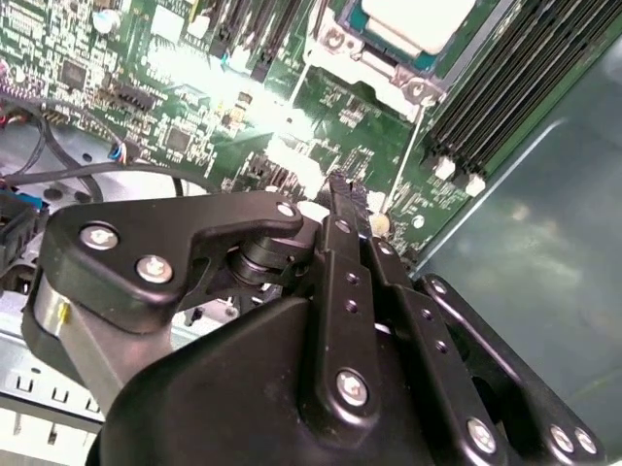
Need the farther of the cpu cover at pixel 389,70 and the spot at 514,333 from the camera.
spot at 514,333
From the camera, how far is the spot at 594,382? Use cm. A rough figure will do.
29
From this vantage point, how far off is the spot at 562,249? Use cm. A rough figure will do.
22
